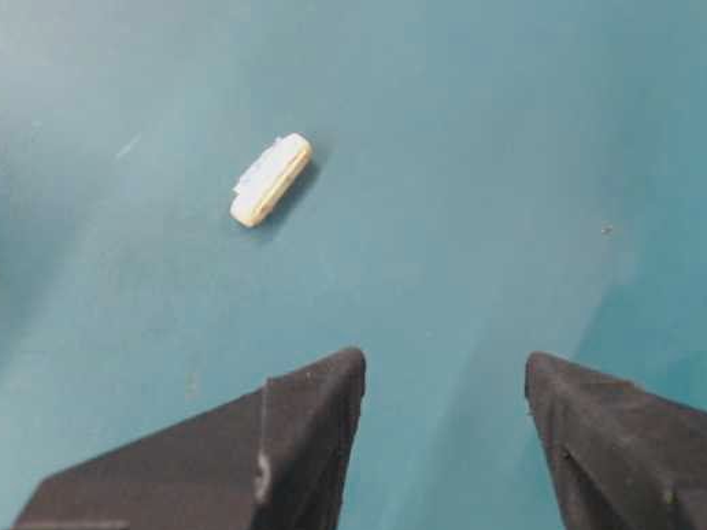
Determine the physical width of the rod. Report lengths in cm. No need to be exact.
About 1 cm, judging by the image.
